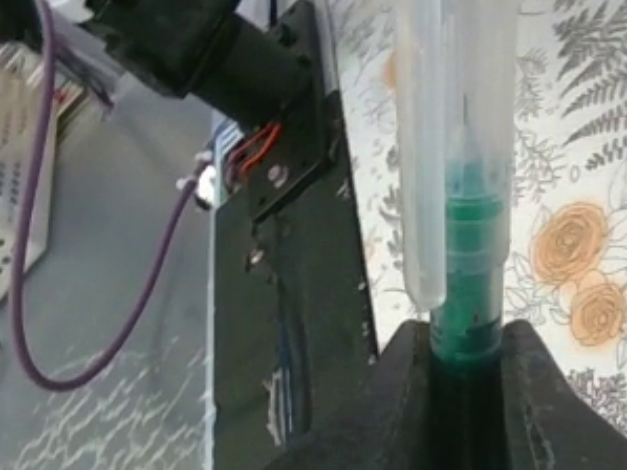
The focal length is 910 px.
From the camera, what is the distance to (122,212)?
0.793 metres

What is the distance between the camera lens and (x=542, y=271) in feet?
1.263

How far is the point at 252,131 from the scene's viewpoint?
2.116ft

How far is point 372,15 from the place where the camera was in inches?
24.37

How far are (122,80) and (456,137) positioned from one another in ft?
2.971

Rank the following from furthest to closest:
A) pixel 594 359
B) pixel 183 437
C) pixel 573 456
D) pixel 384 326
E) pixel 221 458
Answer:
pixel 183 437, pixel 221 458, pixel 384 326, pixel 594 359, pixel 573 456

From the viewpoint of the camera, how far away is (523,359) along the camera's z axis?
0.116 meters

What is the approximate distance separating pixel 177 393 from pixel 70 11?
23.2cm

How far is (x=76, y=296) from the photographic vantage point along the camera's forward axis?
0.779 meters

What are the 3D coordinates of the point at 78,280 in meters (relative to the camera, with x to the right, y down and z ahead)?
(-0.189, 0.037, 0.796)

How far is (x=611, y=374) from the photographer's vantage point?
33.2cm

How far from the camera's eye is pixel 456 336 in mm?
117

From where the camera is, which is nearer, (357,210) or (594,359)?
(594,359)

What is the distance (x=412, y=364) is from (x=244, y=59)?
20.01 inches

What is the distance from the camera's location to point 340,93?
60.4cm

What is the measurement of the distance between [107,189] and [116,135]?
0.080 meters

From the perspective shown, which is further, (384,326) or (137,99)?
(137,99)

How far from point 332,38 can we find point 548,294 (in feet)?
1.084

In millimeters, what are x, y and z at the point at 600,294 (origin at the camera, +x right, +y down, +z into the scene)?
(116, 24, 354)

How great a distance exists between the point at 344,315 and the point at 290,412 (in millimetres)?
56

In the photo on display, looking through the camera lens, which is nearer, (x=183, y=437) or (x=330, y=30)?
(x=183, y=437)

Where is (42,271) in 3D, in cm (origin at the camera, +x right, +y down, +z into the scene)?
(-23.8, 3.3, 87.3)

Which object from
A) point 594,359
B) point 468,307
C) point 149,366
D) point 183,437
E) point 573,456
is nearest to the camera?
point 573,456
